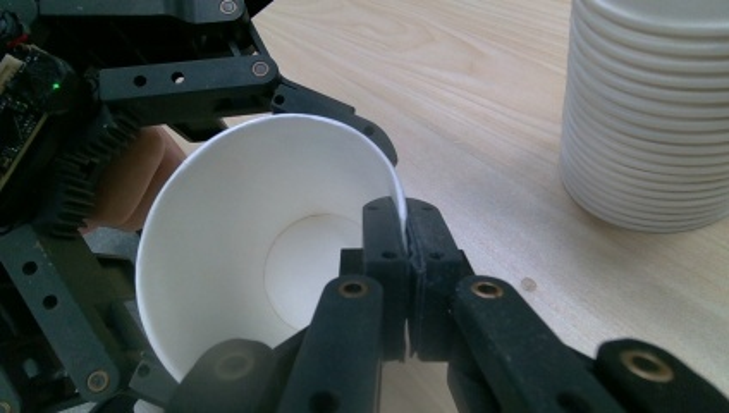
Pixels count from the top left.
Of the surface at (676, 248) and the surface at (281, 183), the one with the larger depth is the surface at (676, 248).
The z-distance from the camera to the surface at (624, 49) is 10.4 centimetres.
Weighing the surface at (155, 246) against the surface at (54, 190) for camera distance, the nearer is the surface at (155, 246).
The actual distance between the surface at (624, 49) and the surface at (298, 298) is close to 13.8 centimetres.
